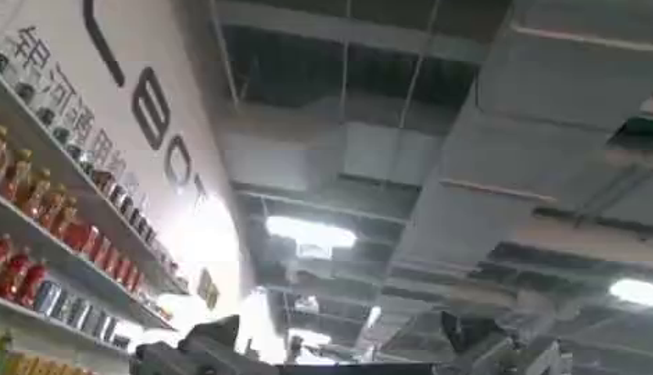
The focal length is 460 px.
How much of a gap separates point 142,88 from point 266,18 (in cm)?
111.2

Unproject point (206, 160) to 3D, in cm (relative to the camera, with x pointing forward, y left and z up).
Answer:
(514.5, 134.3, 29.6)

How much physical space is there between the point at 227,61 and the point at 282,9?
2.857ft

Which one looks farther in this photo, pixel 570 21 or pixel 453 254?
pixel 453 254

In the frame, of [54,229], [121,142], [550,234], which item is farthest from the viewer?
[550,234]

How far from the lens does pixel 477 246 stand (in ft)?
18.211

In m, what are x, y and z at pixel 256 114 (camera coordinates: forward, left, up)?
(4.993, 0.757, 0.775)

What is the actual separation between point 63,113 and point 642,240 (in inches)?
241.74

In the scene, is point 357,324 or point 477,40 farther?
point 357,324

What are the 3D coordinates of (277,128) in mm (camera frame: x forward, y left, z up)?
(4881, 521, 613)

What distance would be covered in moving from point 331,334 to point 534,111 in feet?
22.184

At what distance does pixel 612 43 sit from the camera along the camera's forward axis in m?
2.632

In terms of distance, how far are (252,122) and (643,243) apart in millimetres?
4842

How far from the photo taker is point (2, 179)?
69.99 inches

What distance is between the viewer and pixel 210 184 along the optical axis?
544.7 cm

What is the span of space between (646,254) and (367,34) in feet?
14.454

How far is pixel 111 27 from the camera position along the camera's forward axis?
2864 millimetres

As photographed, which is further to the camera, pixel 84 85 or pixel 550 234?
pixel 550 234

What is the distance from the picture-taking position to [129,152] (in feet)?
11.213

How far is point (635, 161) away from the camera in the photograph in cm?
421.1

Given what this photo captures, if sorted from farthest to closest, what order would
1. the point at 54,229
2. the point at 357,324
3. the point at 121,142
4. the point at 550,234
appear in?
the point at 357,324
the point at 550,234
the point at 121,142
the point at 54,229

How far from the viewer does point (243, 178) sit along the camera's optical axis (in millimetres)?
5800

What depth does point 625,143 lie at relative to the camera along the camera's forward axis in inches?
168.08
